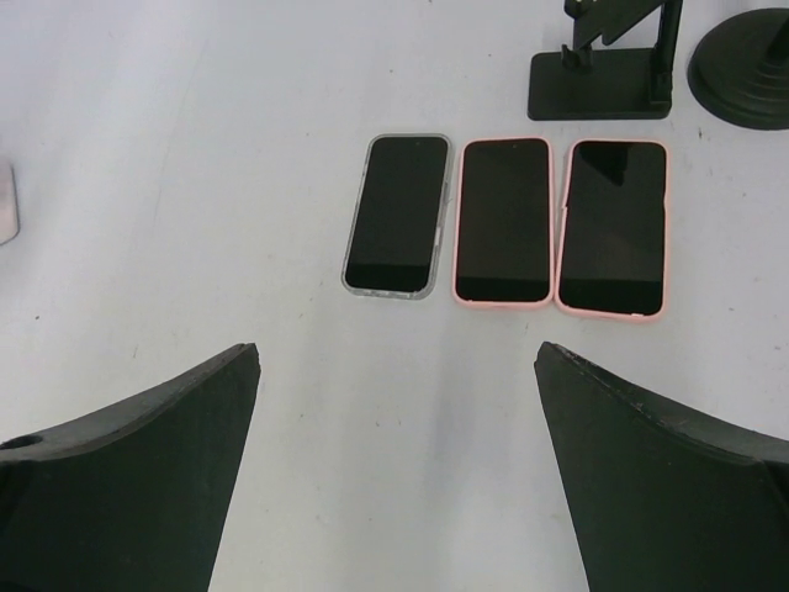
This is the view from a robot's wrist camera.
Prompt: To tow the black folding stand at (580, 83) toward the nearer side edge of the picture, do you pull it left?
Response: no

Prompt: Which side of the photo is the phone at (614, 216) not on, left or right?
Response: left

